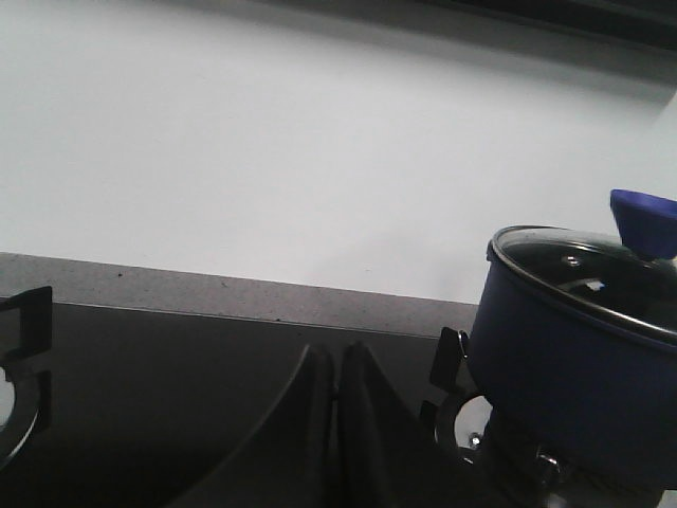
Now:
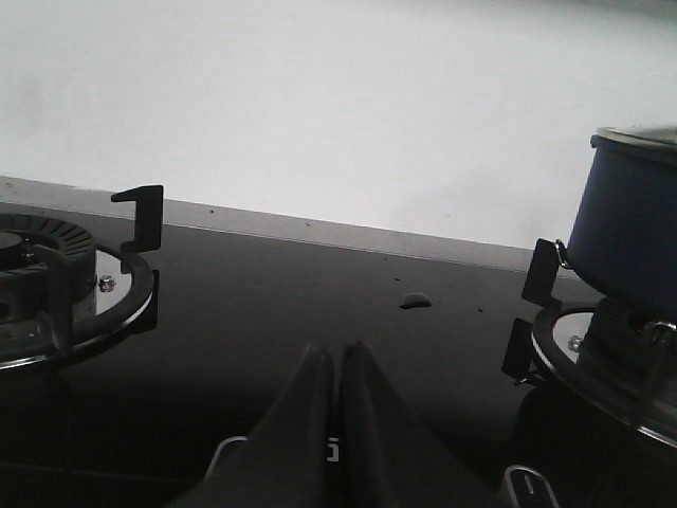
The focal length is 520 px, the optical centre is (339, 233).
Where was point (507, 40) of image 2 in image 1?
[421, 104]
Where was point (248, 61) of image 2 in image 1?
[154, 122]
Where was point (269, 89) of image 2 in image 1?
[179, 149]
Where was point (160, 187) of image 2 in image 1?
[48, 288]
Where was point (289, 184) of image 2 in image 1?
[203, 244]
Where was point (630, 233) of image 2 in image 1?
[519, 360]
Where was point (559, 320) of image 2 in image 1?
[462, 407]
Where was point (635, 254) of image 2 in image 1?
[522, 381]
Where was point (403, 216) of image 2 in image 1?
[323, 272]
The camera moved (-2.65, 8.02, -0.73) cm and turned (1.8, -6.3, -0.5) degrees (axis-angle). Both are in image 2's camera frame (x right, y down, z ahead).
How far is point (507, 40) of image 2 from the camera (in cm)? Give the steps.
Match in image 1: (421, 104)
Lens distortion: small
Without the rotation = (421, 104) rotated by (-1.8, 6.3, 0.5) degrees = (481, 119)
Disparity in y = 119 − 40 = 79 px
Pixels from centre = 119 − 233 = -114 px
Depth = (focal length × move down − pixels from centre × move ahead) / disparity = (520 × 8.02 − (-114) × (-0.73)) / 79 = (4170.4 − 83.22) / 79 = 4087.18 / 79 = 51.7 cm
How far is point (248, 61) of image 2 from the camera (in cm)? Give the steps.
Match in image 1: (154, 122)
Lens distortion: small
Without the rotation = (154, 122) rotated by (-1.8, 6.3, 0.5) degrees = (218, 141)
Disparity in y = 141 − 61 = 80 px
Pixels from centre = 141 − 233 = -92 px
Depth = (focal length × move down − pixels from centre × move ahead) / disparity = (520 × 8.02 − (-92) × (-0.73)) / 80 = (4170.4 − 67.16) / 80 = 4103.24 / 80 = 51.3 cm
